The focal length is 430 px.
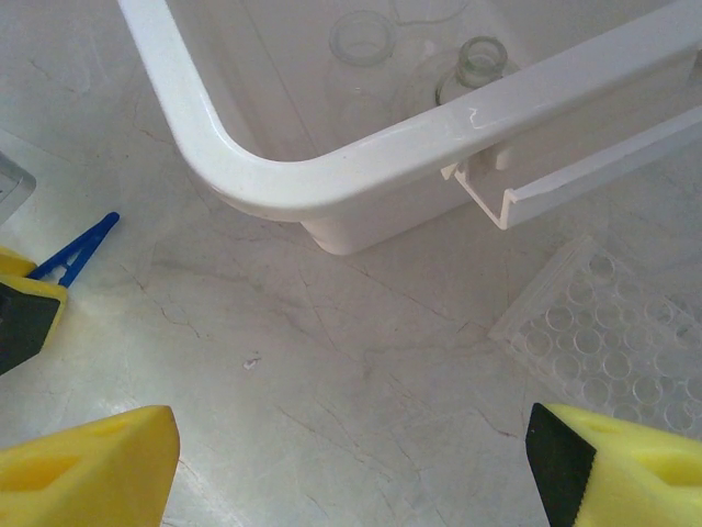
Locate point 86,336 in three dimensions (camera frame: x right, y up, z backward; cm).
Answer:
(-16.8, -4.6, -27.7)

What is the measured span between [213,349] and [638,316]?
248 millimetres

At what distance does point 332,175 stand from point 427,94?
222 mm

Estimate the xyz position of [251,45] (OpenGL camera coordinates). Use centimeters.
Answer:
(-6.9, 16.1, -31.5)

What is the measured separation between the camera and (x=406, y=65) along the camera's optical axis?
0.31 m

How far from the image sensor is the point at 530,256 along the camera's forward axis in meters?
0.28

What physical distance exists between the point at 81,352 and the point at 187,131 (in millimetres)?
226

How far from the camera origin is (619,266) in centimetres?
23.8

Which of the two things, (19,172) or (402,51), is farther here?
(402,51)

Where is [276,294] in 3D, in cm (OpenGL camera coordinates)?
(-4.4, -1.9, -27.7)

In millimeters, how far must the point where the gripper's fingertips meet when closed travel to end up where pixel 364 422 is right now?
176

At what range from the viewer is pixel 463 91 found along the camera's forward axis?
8.53 inches

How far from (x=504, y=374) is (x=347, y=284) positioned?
110mm

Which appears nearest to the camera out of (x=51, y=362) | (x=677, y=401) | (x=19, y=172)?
(x=19, y=172)

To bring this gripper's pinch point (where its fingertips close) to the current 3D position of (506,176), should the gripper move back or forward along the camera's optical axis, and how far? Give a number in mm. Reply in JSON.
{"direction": "forward", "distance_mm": 30}

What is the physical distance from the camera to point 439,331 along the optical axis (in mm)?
267

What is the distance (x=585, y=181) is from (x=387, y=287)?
0.555ft

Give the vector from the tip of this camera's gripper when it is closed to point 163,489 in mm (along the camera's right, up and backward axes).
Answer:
(-39, -11, 5)

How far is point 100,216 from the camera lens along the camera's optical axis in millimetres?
294

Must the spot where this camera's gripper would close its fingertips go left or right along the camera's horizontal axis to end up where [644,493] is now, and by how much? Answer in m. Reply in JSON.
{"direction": "right", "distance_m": 0.039}

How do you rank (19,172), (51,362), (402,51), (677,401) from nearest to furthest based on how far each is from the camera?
(19,172) < (677,401) < (51,362) < (402,51)

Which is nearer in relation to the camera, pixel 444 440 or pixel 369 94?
pixel 444 440

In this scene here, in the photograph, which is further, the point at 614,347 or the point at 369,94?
the point at 369,94

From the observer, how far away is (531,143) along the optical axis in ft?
0.41

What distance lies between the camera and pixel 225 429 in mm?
261

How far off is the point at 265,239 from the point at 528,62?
22.2 centimetres

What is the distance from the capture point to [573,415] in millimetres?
82
